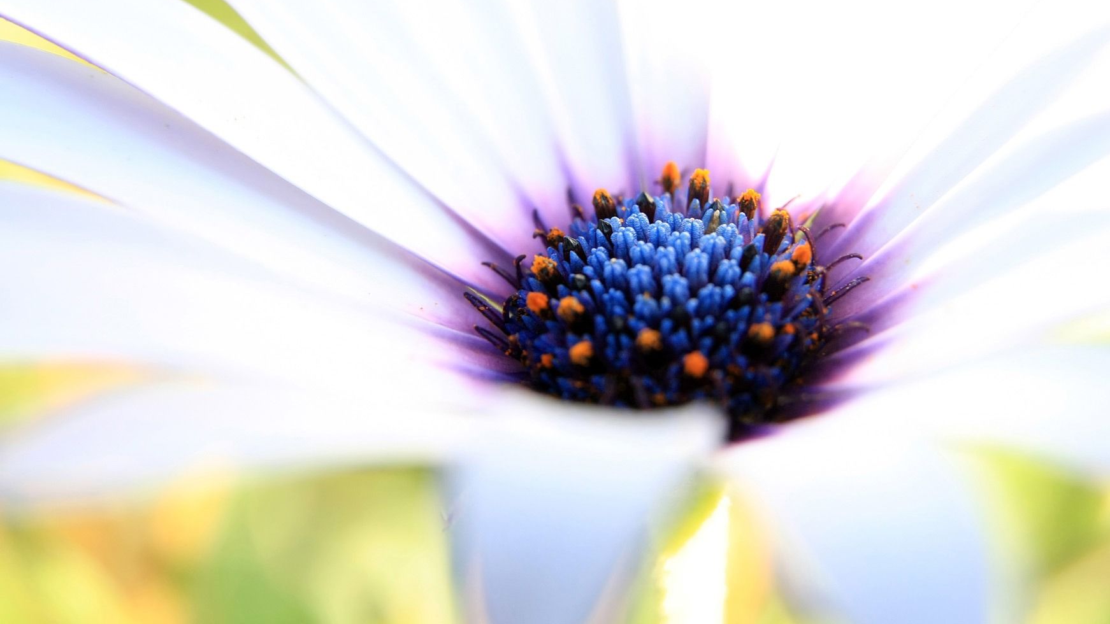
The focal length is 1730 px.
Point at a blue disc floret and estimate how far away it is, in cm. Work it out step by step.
Pixel: (670, 306)
Edges: (471, 299), (831, 310)
Apparent size = sqrt((831 - 471)**2 + (310 - 299)**2) = 360 px
True size ~ 1.2 cm
Distance = focal length * true size / apparent size = 1730 * 1.2 / 360 = 5.8 cm
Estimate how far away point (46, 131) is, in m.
0.052
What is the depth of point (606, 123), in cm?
6.5
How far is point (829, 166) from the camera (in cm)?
6.2
